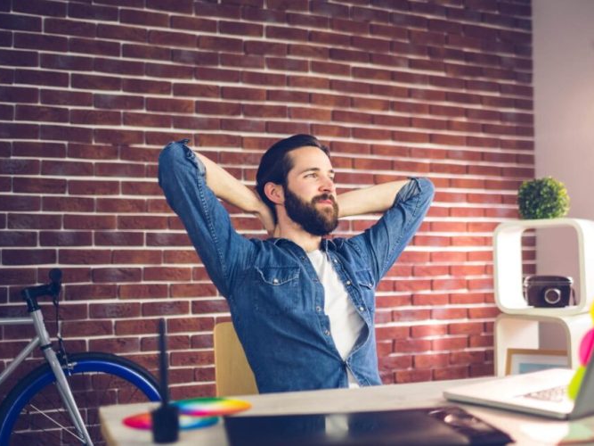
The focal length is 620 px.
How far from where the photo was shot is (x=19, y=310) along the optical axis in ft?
8.31

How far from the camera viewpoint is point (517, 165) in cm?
349

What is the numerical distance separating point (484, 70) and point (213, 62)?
1.56 metres

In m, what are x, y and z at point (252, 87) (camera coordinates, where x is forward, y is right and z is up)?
(2.92, -0.21, 0.64)

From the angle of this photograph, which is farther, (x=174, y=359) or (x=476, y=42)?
(x=476, y=42)

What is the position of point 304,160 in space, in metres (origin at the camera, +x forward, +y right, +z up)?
(1.84, 0.02, 0.19)

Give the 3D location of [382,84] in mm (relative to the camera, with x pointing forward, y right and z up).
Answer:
(3204, 444, 719)

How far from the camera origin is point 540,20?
3.51 metres

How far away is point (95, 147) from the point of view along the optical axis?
2655mm

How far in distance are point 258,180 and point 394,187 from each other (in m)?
0.47

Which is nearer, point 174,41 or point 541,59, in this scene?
point 174,41

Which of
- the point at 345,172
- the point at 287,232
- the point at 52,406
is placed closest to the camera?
the point at 287,232

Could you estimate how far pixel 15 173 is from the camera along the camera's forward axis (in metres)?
2.54

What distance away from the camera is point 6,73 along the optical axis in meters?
2.54

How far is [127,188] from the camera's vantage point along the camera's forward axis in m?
2.69

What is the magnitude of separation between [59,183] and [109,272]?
0.43 metres

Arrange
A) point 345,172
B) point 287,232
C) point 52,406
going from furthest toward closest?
1. point 345,172
2. point 52,406
3. point 287,232

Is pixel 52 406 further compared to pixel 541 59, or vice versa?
pixel 541 59

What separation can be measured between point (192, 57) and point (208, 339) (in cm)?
129

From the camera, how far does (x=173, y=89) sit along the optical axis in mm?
2785

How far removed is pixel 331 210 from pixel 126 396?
144 cm

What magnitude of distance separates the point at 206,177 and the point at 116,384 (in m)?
1.36

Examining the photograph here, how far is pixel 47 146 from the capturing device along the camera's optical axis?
8.49 feet
